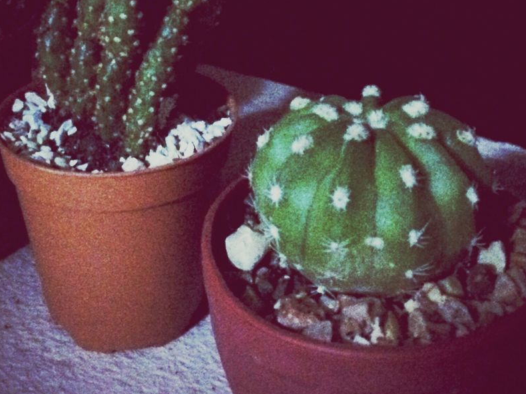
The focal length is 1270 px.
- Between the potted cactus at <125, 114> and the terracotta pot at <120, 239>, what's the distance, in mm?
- 33 mm
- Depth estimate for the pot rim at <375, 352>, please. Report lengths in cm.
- 27.0 cm
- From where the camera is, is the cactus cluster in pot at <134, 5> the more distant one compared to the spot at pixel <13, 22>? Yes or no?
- No
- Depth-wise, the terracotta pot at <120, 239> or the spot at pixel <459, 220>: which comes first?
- The spot at pixel <459, 220>
